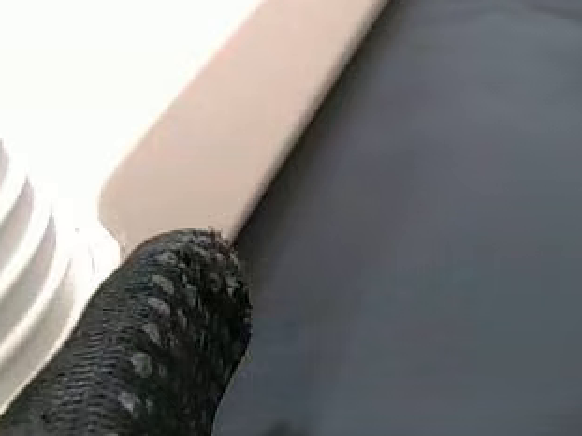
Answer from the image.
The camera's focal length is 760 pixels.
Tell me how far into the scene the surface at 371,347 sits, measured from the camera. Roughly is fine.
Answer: Roughly 6 in from the viewpoint.
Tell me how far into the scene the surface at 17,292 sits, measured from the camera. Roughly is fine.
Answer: Roughly 4 in from the viewpoint.
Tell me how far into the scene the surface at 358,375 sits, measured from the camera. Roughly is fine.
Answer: Roughly 5 in from the viewpoint.
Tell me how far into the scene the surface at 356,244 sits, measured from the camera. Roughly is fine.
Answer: Roughly 7 in from the viewpoint.
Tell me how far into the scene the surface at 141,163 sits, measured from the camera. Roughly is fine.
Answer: Roughly 5 in from the viewpoint.
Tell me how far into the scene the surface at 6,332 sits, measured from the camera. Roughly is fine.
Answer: Roughly 4 in from the viewpoint.
